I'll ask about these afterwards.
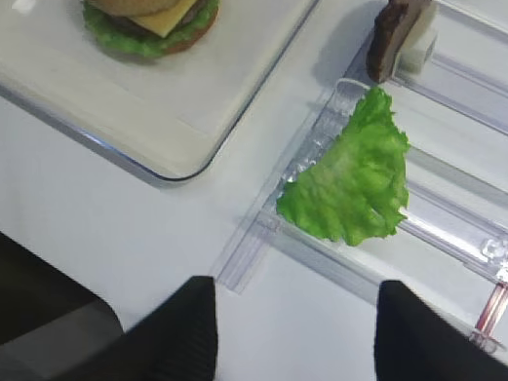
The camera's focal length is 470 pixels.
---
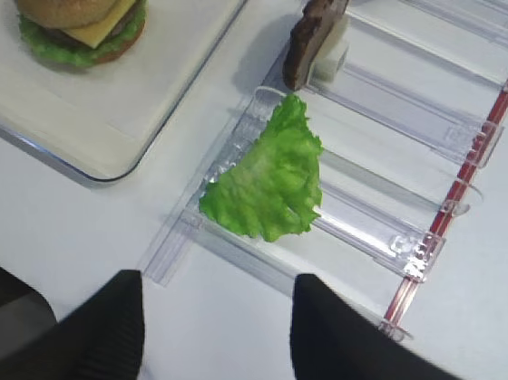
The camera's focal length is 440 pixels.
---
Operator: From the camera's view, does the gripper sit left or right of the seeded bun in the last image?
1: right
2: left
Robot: 1
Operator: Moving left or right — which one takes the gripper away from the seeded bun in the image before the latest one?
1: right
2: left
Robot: 1
